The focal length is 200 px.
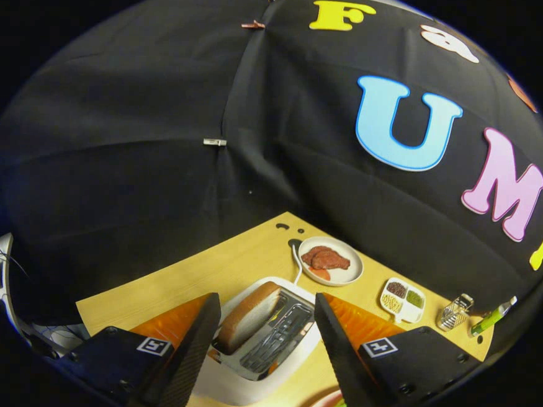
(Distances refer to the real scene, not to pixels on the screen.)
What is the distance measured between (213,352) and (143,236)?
2.408 ft

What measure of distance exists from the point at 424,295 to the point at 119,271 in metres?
1.140

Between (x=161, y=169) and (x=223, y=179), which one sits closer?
(x=161, y=169)

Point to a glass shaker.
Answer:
(454, 313)

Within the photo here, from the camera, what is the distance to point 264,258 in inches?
19.92

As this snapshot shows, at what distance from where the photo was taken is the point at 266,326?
19.0cm

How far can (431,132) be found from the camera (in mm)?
409

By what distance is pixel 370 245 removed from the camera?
623 mm

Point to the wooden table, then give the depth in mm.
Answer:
(181,284), 371 mm

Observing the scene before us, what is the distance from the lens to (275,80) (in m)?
0.681

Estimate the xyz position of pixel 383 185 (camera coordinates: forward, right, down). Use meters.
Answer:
(0.554, 0.341, -0.068)

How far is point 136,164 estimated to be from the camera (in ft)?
1.955

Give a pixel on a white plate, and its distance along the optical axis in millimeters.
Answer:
(330, 261), 504 millimeters

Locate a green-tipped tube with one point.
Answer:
(491, 318)

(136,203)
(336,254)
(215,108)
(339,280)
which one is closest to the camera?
(339,280)

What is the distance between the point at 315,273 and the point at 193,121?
73.7 cm

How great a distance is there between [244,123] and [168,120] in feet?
1.059

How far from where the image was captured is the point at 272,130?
2.496ft

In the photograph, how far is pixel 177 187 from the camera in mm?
760

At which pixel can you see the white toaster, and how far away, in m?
(268,339), 0.173 m

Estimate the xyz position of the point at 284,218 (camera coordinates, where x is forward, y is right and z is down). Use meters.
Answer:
(0.722, 0.046, 0.062)

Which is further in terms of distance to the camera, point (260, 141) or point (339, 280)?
point (260, 141)
